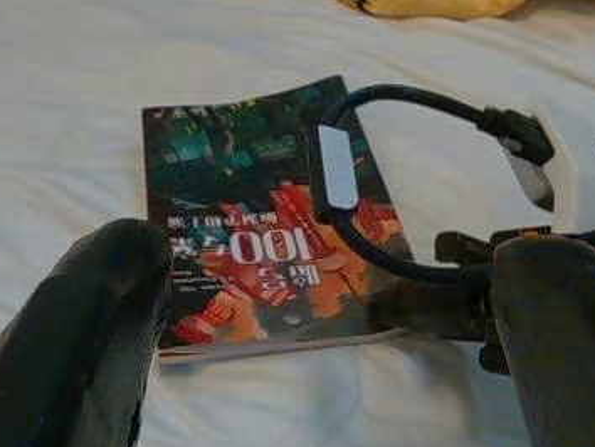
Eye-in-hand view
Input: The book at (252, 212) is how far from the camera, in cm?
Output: Its depth is about 40.0 cm.
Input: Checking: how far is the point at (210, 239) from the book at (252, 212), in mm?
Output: Best guess: 33 mm.
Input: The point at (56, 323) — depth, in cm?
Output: About 7.3 cm from the camera.
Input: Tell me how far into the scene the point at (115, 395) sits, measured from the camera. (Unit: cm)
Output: It's about 7.8 cm away.
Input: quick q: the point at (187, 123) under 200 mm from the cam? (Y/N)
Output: N.
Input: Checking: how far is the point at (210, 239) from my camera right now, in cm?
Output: It's about 38.1 cm away.
